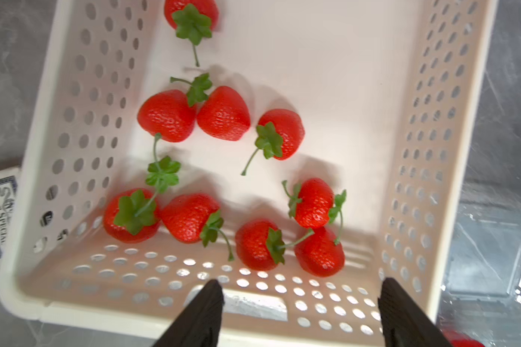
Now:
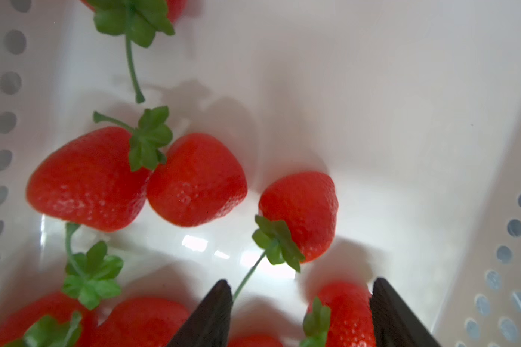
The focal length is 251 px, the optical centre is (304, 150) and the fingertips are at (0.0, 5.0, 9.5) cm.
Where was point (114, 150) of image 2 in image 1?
[180, 96]
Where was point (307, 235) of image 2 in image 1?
[284, 138]
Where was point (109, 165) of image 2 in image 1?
[177, 103]
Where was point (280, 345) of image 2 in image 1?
[275, 224]
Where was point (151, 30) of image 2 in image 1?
[200, 36]
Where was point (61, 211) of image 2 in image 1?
[154, 126]
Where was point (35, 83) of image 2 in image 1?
[139, 63]
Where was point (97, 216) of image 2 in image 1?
[171, 130]
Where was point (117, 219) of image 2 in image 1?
[180, 134]
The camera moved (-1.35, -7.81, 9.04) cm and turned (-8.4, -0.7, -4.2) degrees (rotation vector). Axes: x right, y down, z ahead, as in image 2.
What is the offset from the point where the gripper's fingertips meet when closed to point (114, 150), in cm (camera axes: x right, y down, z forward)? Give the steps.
Same point in image 1: (180, 96)
Lens distortion: small
Without the rotation = (180, 96) rotated by (8.4, 0.7, 4.2) degrees = (184, 47)
Shift in y = 47 - 150 = -103 px
Pixels from centre = 47 - 150 = -103 px
Depth = (focal length * move down - pixels from centre * move ahead) / shift = (251 * (-7.81) - (-103) * 9.04) / (-103) = (-1960.31 - (-931.12)) / (-103) = -1029.19 / (-103) = 10.0 cm
Right of the camera = (x - centre x) * depth / focal length = (114 - 304) * 10.0 / 251 = -7.6 cm
Down from the camera = (y - centre y) * depth / focal length = (150 - 150) * 10.0 / 251 = 0.0 cm
From the fingertips = (right, down, depth) - fingertips = (-7.6, 0.0, 10.0) - (0.0, 5.0, 9.5) = (-7.6, -5.0, 0.5) cm
Between the fingers? no
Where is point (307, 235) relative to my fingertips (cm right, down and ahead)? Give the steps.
Same point in image 1: (284, 138)
Lens distortion: small
Without the rotation = (284, 138) rotated by (8.4, 0.7, 4.2) degrees = (289, 99)
Shift in y = 99 - 235 = -136 px
Pixels from centre = 99 - 150 = -51 px
Depth = (focal length * move down - pixels from centre * move ahead) / shift = (251 * (-7.81) - (-51) * 9.04) / (-136) = (-1960.31 - (-461.04)) / (-136) = -1499.27 / (-136) = 11.0 cm
Right of the camera ~ 0.1 cm
Down from the camera ~ 3.5 cm
From the fingertips = (right, down, depth) - fingertips = (0.1, 3.5, 11.0) - (0.0, 5.0, 9.5) = (0.1, -1.5, 1.5) cm
Between the fingers? no
